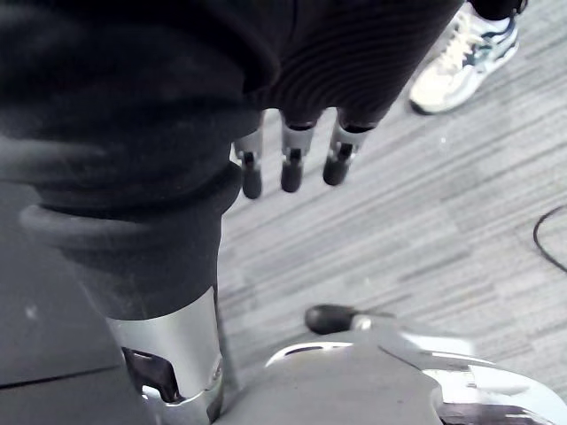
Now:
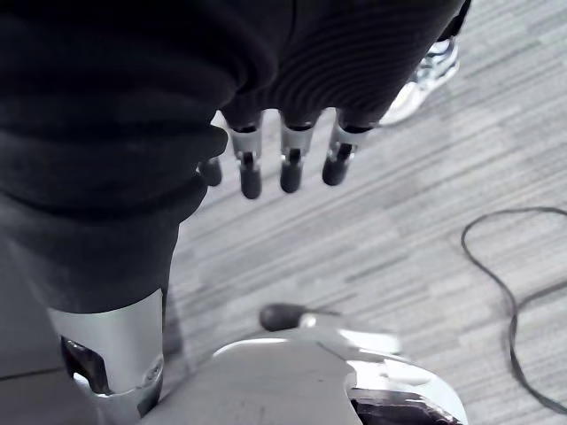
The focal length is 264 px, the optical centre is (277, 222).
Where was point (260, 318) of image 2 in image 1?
[306, 320]
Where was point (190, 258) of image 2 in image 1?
[232, 258]
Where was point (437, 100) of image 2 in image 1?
[496, 83]
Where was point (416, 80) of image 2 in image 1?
[473, 62]
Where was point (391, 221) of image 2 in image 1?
[448, 216]
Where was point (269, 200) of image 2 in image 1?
[312, 197]
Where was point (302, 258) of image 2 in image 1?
[349, 257]
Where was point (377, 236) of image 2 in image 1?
[433, 232]
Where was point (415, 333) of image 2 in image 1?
[481, 337]
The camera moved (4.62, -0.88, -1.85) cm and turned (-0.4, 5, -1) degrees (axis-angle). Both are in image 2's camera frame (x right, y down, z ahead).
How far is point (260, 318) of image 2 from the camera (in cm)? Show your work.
In image 1: (306, 320)
Lens distortion: small
Without the rotation = (306, 320) rotated by (0.4, -5, 1) degrees = (281, 318)
Disparity in x = 281 - 260 = 21 px
Pixels from centre = 281 - 277 = 4 px
Depth = (focal length * move right - pixels from centre * move ahead) / disparity = (264 * 4.62 - 4 * (-1.85)) / 21 = (1219.68 - (-7.4)) / 21 = 1227.08 / 21 = 58.4 cm
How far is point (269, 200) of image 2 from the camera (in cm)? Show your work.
In image 1: (312, 197)
Lens distortion: small
Without the rotation = (312, 197) rotated by (0.4, -5, 1) degrees = (289, 196)
Disparity in x = 289 - 269 = 20 px
Pixels from centre = 289 - 277 = 12 px
Depth = (focal length * move right - pixels from centre * move ahead) / disparity = (264 * 4.62 - 12 * (-1.85)) / 20 = (1219.68 - (-22.2)) / 20 = 1241.88 / 20 = 62.1 cm
